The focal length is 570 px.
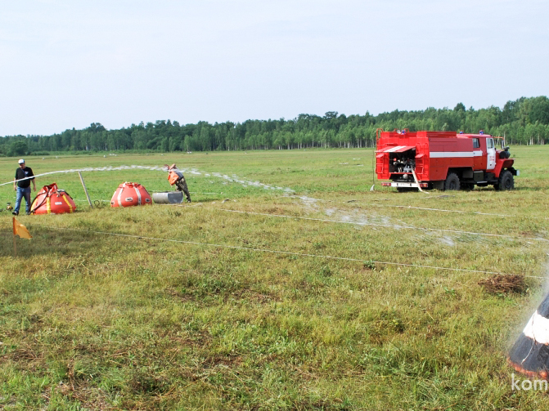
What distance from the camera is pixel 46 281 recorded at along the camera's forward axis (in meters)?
7.78

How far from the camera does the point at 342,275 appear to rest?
26.4ft

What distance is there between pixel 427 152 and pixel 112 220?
13.9 meters

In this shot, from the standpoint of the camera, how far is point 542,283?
7.44 m

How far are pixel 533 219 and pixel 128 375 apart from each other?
1153cm

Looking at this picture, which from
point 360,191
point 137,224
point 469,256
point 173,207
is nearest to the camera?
point 469,256

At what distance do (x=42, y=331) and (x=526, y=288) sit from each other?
577 cm

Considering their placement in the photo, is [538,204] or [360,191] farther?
[360,191]

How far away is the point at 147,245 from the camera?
34.1ft

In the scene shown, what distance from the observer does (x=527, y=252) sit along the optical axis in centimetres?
953

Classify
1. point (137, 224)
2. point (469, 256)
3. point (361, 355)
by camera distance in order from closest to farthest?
point (361, 355), point (469, 256), point (137, 224)

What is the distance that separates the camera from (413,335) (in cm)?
558

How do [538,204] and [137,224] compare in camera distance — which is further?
[538,204]

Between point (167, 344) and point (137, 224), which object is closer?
point (167, 344)

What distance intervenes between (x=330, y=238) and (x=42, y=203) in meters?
8.88

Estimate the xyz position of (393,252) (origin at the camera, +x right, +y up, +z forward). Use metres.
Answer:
(2.03, -0.79, 9.62)

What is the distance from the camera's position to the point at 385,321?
592cm

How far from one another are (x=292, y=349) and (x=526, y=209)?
12577 mm

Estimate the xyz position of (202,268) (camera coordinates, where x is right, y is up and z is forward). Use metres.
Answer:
(-1.06, -0.93, 8.42)

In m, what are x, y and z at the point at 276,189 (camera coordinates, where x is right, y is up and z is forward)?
(0.08, 0.75, 26.22)

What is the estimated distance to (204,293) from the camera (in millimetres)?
7292

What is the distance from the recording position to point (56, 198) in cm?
1579

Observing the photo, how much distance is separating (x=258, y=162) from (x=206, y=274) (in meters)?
60.8
